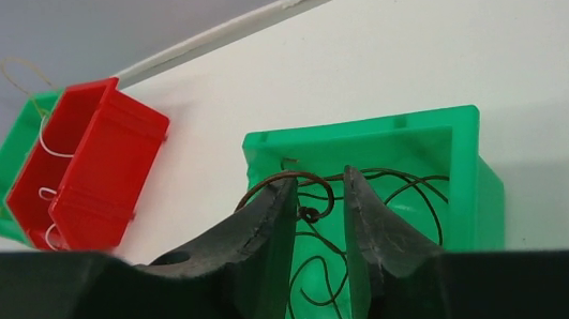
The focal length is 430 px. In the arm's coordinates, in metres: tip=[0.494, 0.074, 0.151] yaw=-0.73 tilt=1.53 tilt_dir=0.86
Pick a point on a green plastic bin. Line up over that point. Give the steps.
Green plastic bin: at (433, 141)
Spot straight below the gripper: (449, 272)
Offset right in the picture ≈ 0.027 m, ignoring height (the point only appears left of the landing spot because of the viewpoint)
Offset up in the picture ≈ 0.036 m
Picture right, in the arm's axes = (cos(yaw), sin(yaw)) = (cos(-0.73), sin(-0.73)) = (0.745, -0.667)
Picture up, in the arm's axes = (-sin(yaw), cos(yaw)) = (0.667, 0.745)
Move = offset right × picture right + offset up × picture up = 0.027 × (0.745, -0.667) + 0.036 × (0.667, 0.745) = (0.044, 0.009) m
Target = tip + move = (0.494, 0.074) + (0.044, 0.009) = (0.538, 0.083) m
Distance to move = √(0.044² + 0.009²) = 0.045 m
Lined up before the move (within 0.02 m)? 0.045 ≥ 0.02, so no
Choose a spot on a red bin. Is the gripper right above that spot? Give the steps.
Red bin: at (78, 185)
Spot straight below the gripper: (449, 272)
Offset right in the picture ≈ -0.310 m
Offset up in the picture ≈ 0.118 m
Picture right, in the arm's axes = (cos(yaw), sin(yaw)) = (cos(-0.73), sin(-0.73)) = (0.745, -0.667)
Picture up, in the arm's axes = (-sin(yaw), cos(yaw)) = (0.667, 0.745)
Move = offset right × picture right + offset up × picture up = -0.310 × (0.745, -0.667) + 0.118 × (0.667, 0.745) = (-0.152, 0.295) m
Target = tip + move = (0.494, 0.074) + (-0.152, 0.295) = (0.342, 0.369) m
Distance to move = √((-0.152)² + 0.295²) = 0.332 m
Lined up (within 0.02 m)? 0.332 ≥ 0.02, so no
